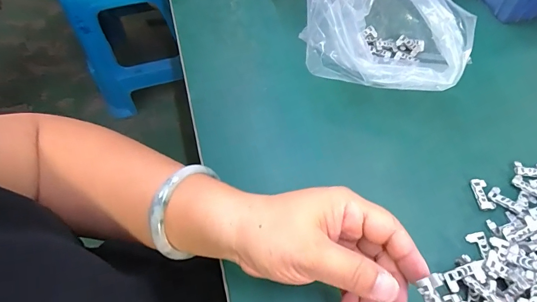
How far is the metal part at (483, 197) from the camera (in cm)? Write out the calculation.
Edge pixels: (475, 178), (488, 210)
True span: about 3.4 cm
Span in pixels = sqrt((488 - 475)^2 + (210 - 178)^2) = 35 px
Focal length: about 340 px
Distance from the camera = focal length * true span / span in pixels = 340 * 3.4 / 35 = 33.0 cm
